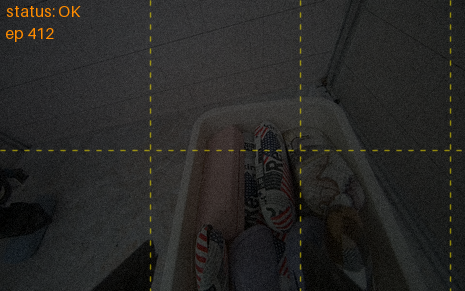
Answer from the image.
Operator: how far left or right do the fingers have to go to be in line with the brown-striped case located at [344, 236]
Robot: From here, 9.9 centimeters right.
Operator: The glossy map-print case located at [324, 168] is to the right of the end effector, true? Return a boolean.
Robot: True
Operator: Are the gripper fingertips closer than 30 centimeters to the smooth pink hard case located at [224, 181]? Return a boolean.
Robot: True
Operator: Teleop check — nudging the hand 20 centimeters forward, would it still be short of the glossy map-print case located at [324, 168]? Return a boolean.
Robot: False
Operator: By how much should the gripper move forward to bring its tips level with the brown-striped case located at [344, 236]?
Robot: The brown-striped case located at [344, 236]: 3.1 centimeters.
